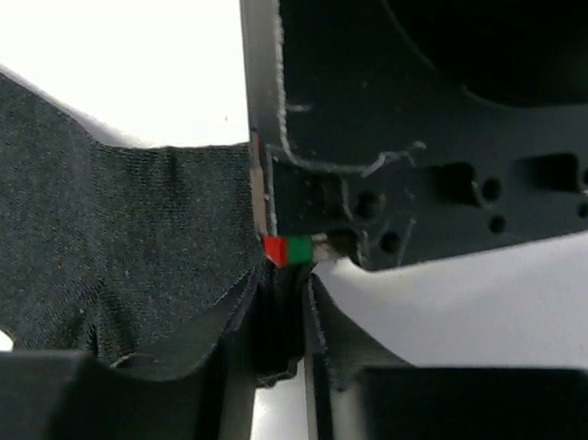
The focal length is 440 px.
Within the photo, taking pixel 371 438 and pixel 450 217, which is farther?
pixel 450 217

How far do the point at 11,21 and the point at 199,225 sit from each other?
0.115m

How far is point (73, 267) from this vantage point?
0.559 ft

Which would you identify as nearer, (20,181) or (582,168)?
(582,168)

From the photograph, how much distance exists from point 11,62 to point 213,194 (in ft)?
0.332

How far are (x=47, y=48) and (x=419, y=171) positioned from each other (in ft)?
0.563

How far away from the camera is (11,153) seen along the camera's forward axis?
0.175 metres

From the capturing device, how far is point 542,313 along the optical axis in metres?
0.145

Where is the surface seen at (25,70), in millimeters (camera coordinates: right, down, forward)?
(-107, -60, 177)

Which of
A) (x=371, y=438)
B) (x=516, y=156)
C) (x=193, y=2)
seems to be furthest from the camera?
(x=193, y=2)

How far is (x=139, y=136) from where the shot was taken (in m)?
0.168

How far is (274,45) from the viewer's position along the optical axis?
0.051 m

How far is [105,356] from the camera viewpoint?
0.534 feet

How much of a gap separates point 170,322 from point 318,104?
13.1 cm

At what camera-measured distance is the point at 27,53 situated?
0.177 metres

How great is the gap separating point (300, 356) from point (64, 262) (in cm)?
10.2

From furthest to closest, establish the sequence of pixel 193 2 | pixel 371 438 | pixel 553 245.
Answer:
pixel 193 2, pixel 553 245, pixel 371 438

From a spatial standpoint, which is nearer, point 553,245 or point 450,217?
point 450,217

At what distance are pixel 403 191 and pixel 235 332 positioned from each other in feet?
0.151

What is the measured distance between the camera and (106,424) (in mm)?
38

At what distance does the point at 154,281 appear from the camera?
0.541ft

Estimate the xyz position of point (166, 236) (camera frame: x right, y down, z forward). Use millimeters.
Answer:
(-47, 6, 164)

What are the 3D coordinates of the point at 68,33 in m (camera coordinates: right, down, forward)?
(-0.089, -0.074, 0.175)
